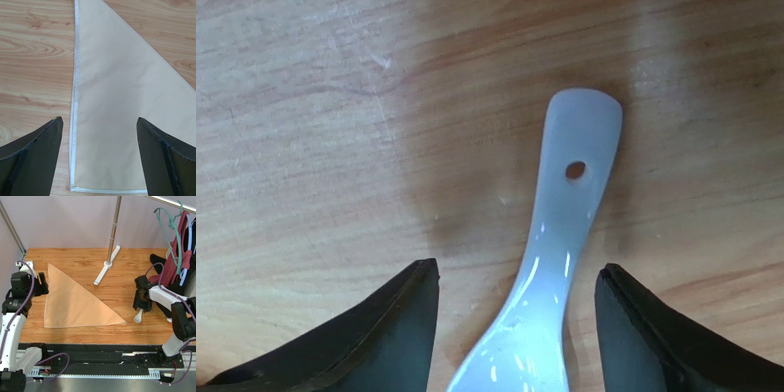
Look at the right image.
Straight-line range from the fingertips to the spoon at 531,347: 3.1cm.
